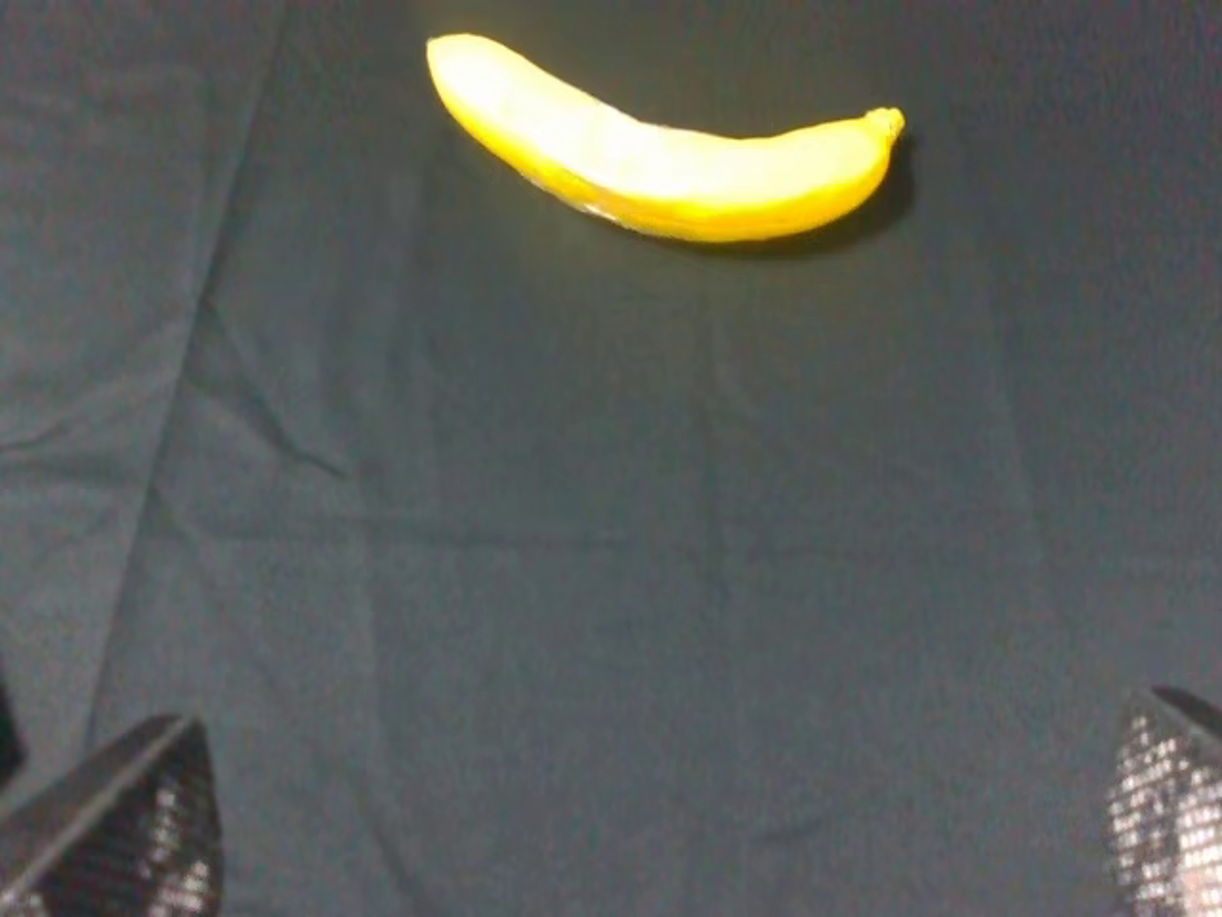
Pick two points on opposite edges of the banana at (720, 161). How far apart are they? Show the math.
Actual span ≈ 17.2 cm
Edges: (451, 115), (876, 189)
Span in pixels = sqrt((876 - 451)^2 + (189 - 115)^2) = 431 px
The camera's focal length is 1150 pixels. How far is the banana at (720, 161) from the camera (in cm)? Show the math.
Distance = focal length * actual span / span in pixels = 1150 * 17.2 / 431 = 45.9 cm
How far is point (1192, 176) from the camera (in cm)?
42.5
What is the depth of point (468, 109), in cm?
45.7
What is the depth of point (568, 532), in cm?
40.0
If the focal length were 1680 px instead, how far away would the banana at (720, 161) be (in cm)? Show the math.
Distance = focal length * actual span / span in pixels = 1680 * 17.2 / 431 = 67.0 cm
